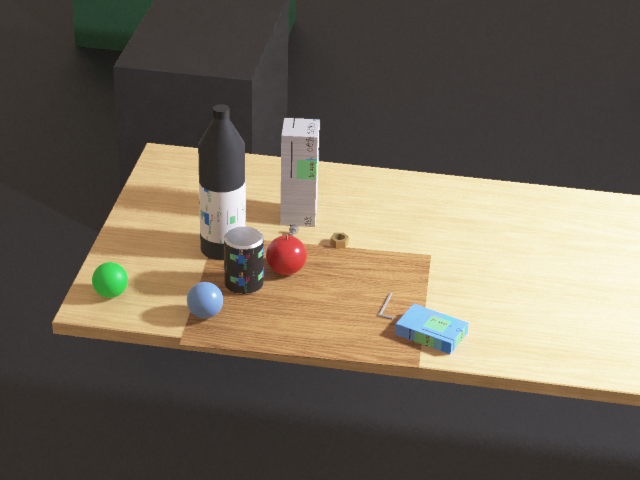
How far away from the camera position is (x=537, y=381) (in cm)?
260.4

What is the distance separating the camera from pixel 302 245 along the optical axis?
2829mm

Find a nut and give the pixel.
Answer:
[339,240]

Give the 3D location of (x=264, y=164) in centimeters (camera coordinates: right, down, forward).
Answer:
(-11.9, -16.2, 319.2)

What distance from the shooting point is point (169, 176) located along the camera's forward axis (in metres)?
3.141

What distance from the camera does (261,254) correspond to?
276.3 cm

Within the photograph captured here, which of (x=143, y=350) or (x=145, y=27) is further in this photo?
(x=145, y=27)

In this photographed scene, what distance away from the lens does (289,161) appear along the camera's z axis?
114.61 inches

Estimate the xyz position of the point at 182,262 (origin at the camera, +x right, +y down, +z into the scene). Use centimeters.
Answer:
(-26.6, 4.3, 287.8)

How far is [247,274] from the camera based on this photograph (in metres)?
2.763

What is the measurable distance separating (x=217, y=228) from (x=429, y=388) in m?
1.342

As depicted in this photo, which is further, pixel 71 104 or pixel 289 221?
pixel 71 104

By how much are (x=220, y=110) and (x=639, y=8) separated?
3.723m

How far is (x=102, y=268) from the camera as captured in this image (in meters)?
2.743

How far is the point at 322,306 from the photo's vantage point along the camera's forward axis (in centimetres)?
276.8

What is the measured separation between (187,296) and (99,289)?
6.66 inches

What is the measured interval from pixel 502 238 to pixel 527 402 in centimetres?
111.2
